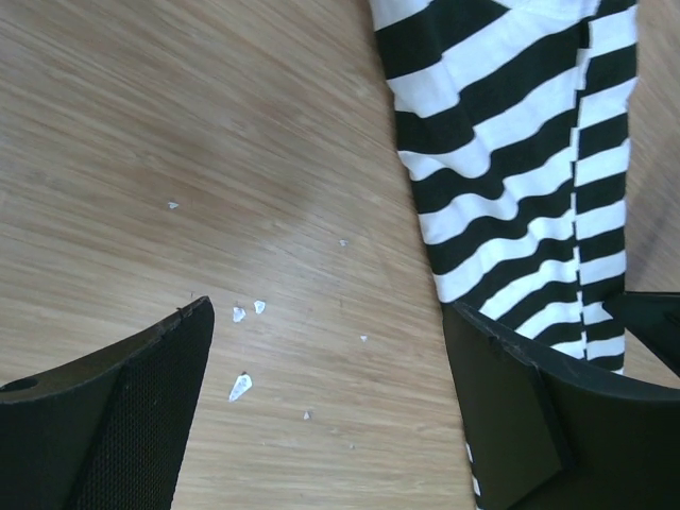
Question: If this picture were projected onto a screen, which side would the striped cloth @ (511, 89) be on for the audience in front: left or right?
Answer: Right

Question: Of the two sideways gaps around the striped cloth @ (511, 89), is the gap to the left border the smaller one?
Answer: No

